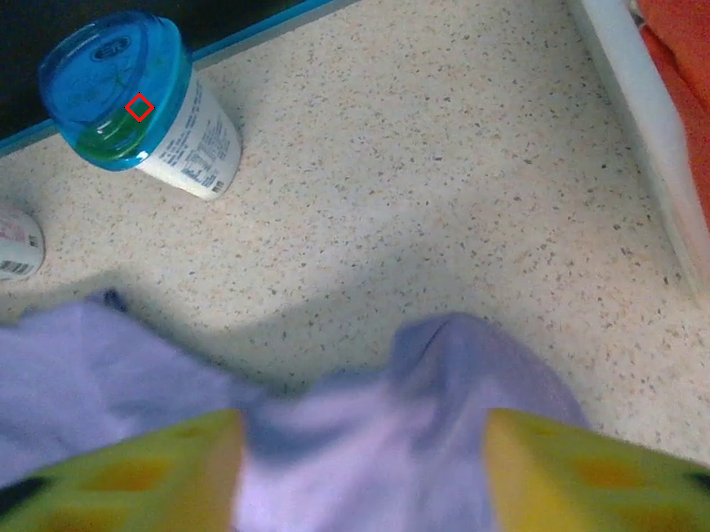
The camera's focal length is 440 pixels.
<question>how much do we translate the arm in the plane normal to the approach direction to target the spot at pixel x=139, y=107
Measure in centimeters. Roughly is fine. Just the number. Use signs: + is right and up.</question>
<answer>[-12, 5]</answer>
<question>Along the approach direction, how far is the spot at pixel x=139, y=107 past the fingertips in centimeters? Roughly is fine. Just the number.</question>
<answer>19</answer>
